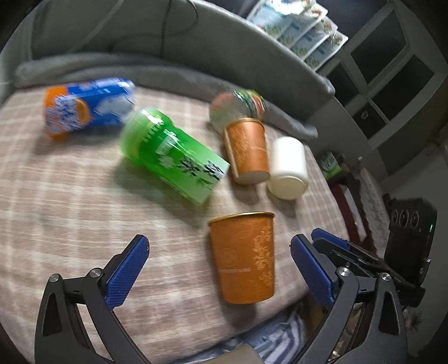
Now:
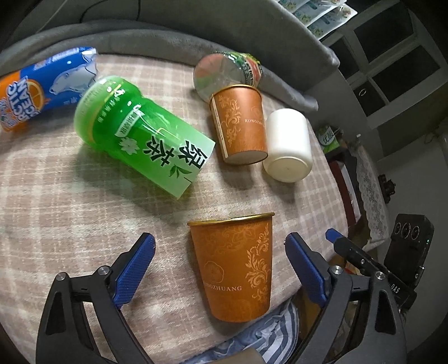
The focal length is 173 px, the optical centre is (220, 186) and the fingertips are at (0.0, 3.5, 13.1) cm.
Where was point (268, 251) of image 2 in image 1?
[270, 241]
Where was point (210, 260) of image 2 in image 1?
[225, 247]
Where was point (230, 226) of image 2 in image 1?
[241, 219]
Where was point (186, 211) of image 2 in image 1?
[205, 218]
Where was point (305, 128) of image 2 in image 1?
[302, 153]
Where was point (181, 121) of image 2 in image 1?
[204, 147]
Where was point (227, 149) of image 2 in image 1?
[238, 171]
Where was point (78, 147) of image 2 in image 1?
[116, 161]
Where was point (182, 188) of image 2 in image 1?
[204, 195]
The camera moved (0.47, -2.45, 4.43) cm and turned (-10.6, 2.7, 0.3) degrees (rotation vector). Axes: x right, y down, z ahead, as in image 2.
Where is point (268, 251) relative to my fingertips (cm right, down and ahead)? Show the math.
Same point in image 1: (270, 241)
Lens distortion: small
Without the rotation = (270, 241) rotated by (10.6, -2.7, -0.3) degrees = (260, 207)
Shift in y = 207 - 251 = -44 px
Pixels from centre = 207 - 186 = 21 px
Depth = (focal length · move down - pixels from centre · move ahead) / shift = (173 · (-2.45) - 21 · 4.43) / (-44) = (-423.85 - 93.03) / (-44) = -516.88 / (-44) = 11.7 cm
Right of the camera ≈ 3.5 cm
Down from the camera ≈ 4.8 cm
From the fingertips = (right, down, depth) - fingertips = (3.5, 4.8, 11.7) - (0.0, 3.5, 13.1) = (3.5, 1.3, -1.4) cm
Between the fingers? maybe
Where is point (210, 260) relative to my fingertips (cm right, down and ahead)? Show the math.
Same point in image 1: (225, 247)
Lens distortion: small
Without the rotation = (225, 247) rotated by (10.6, -2.7, -0.3) degrees = (217, 213)
Shift in y = 213 - 260 = -47 px
Pixels from centre = 213 - 186 = 27 px
Depth = (focal length · move down - pixels from centre · move ahead) / shift = (173 · (-2.45) - 27 · 4.43) / (-47) = (-423.85 - 119.61) / (-47) = -543.46 / (-47) = 11.6 cm
Right of the camera ≈ -0.8 cm
Down from the camera ≈ 5.3 cm
From the fingertips = (right, down, depth) - fingertips = (-0.8, 5.3, 11.6) - (0.0, 3.5, 13.1) = (-0.8, 1.8, -1.5) cm
Between the fingers? maybe
